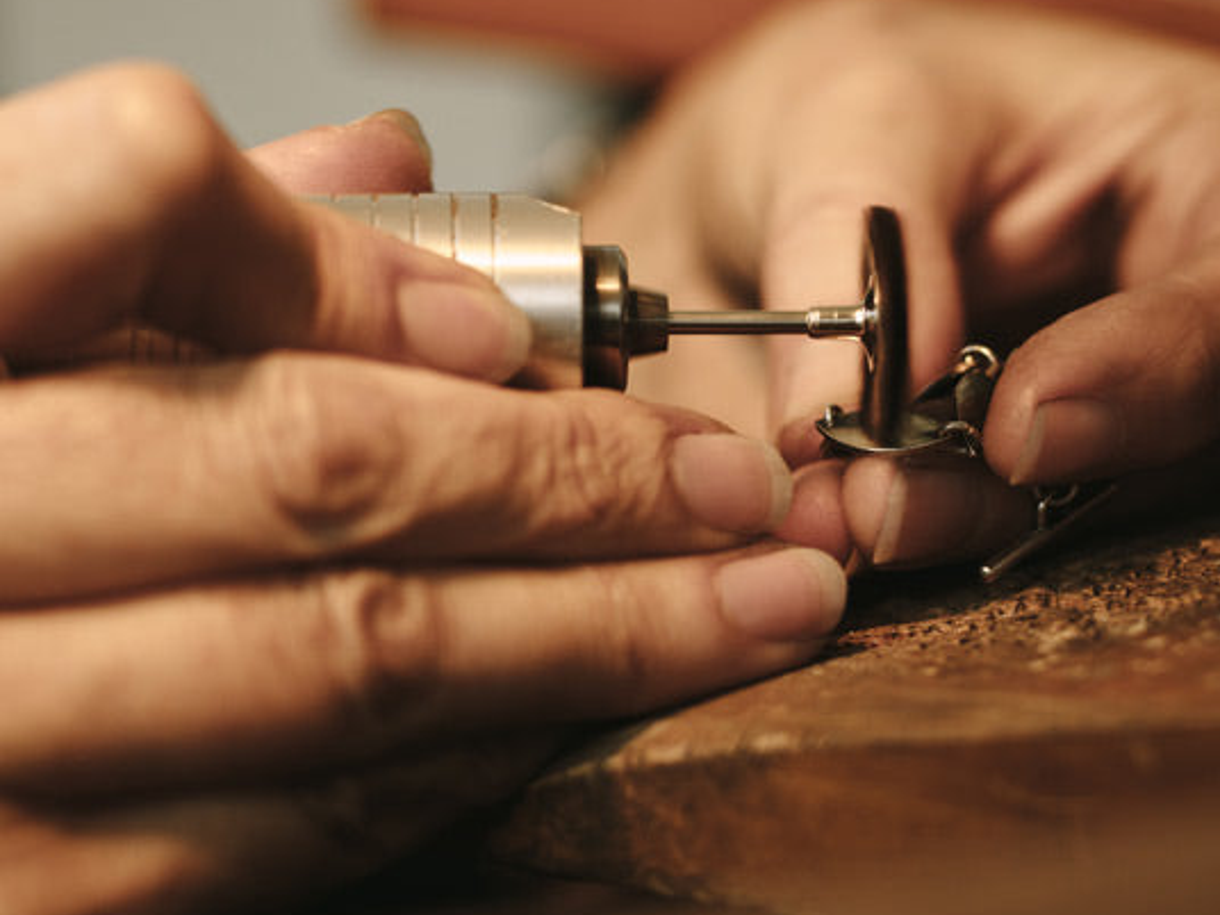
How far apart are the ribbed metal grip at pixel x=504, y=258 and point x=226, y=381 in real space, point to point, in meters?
As the crow flies, the ribbed metal grip at pixel x=504, y=258 to point x=226, y=381 is 0.031 m.

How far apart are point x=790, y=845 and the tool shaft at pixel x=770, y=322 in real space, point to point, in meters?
As the crow flies, point x=790, y=845 to the tool shaft at pixel x=770, y=322 is 0.059 m.

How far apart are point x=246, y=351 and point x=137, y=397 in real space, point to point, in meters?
As the crow flies, point x=246, y=351 to point x=137, y=397 is 0.011 m.

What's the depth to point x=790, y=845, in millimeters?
The range from the camera to point x=790, y=845 is 185 mm.

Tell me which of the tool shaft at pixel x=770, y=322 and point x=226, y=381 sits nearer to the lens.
In the depth comparison of the tool shaft at pixel x=770, y=322 and point x=226, y=381, the closer one is point x=226, y=381.

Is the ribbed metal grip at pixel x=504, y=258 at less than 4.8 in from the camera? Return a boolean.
false

